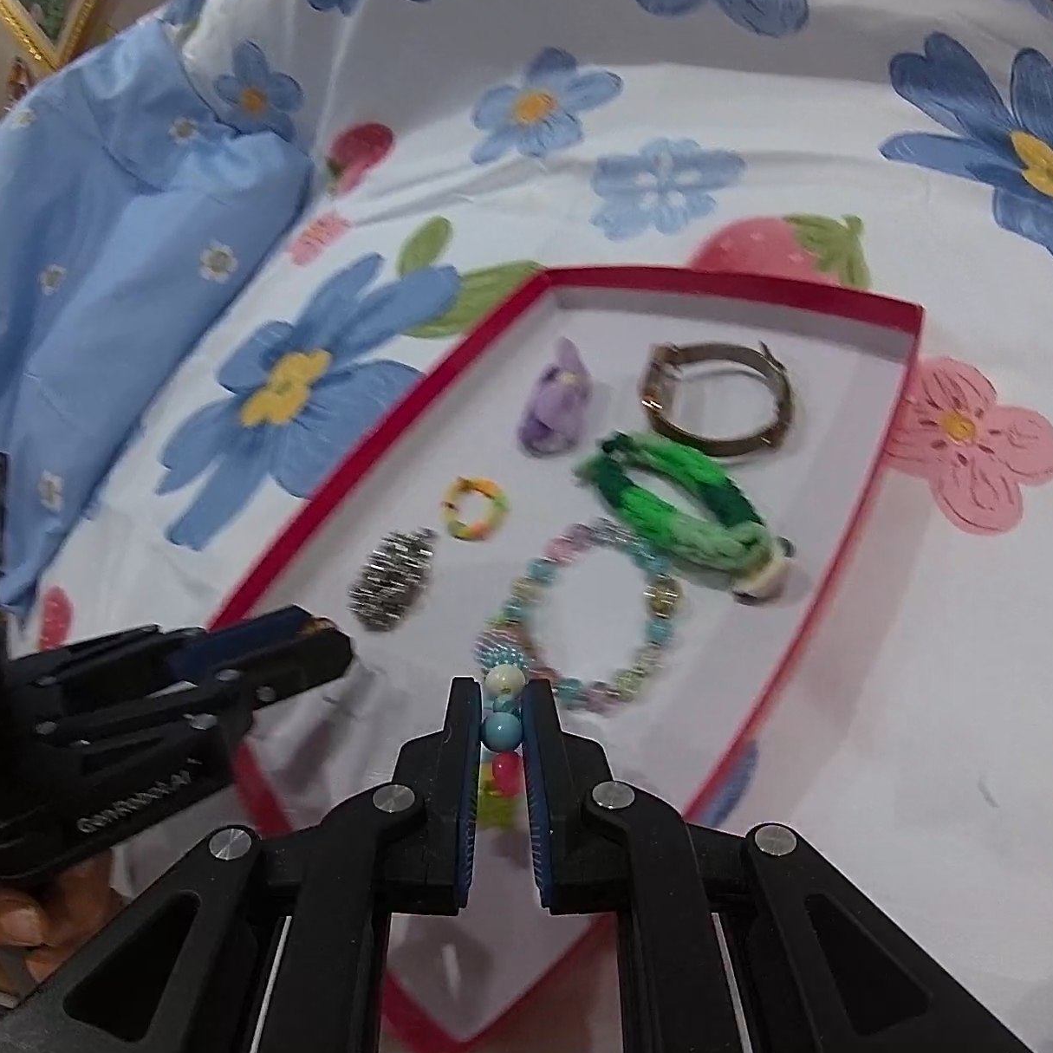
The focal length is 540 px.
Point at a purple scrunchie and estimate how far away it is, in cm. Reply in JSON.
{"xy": [553, 420], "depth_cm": 21.5}
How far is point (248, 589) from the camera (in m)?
0.239
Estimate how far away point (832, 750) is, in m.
0.114
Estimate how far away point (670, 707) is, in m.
0.142
